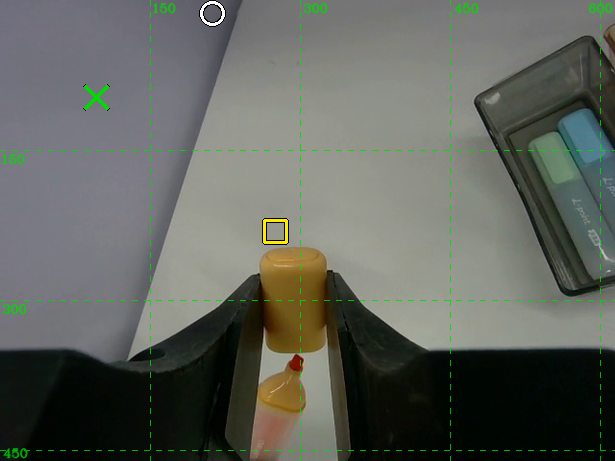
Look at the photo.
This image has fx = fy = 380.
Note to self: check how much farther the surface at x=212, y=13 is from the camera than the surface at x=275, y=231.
That's about 15.5 cm.

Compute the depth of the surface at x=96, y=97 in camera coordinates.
About 53.5 cm from the camera.

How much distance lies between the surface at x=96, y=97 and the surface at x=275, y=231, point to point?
They're about 32.8 cm apart.

